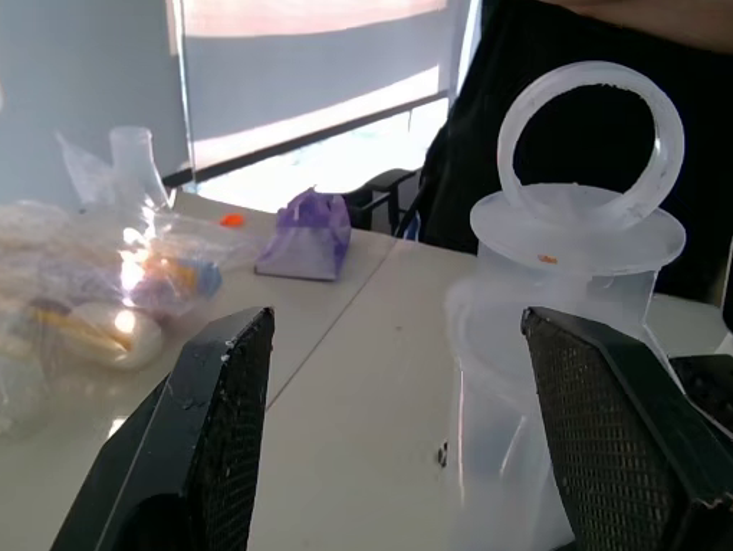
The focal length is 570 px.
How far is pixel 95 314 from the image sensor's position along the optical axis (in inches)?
17.90

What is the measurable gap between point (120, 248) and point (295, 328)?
0.18m

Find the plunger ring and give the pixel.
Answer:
[591,144]

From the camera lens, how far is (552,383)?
0.310ft

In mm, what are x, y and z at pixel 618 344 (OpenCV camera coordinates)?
(34, 9, 78)

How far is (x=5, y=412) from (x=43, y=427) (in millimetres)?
36

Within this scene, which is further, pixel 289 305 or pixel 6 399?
pixel 289 305

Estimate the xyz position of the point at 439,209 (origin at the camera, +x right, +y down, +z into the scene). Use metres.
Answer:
(0.103, -0.096, 0.828)

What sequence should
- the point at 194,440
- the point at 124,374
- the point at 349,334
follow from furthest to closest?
the point at 349,334 → the point at 124,374 → the point at 194,440

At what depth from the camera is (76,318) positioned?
44.9cm

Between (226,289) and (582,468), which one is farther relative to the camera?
(226,289)

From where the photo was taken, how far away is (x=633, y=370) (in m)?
0.07

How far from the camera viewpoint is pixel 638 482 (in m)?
0.07

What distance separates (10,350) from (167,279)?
0.14m

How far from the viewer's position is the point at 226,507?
68mm

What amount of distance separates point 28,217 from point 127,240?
0.355 feet

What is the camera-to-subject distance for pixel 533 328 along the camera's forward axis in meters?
0.10

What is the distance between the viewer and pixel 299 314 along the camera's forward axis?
22.70 inches
